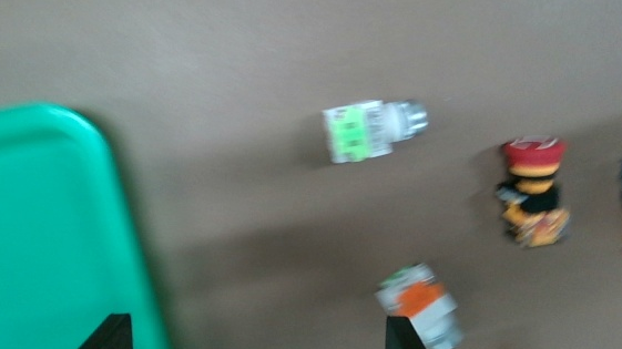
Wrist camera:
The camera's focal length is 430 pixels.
Question: How far does the green tray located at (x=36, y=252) lie from the point of view of this shot, in metres? Round it.
Answer: 0.30

Question: teleop check: sideways distance from claw to the green tray, in metres? Round it. Use signs: + is left.
Answer: +0.17

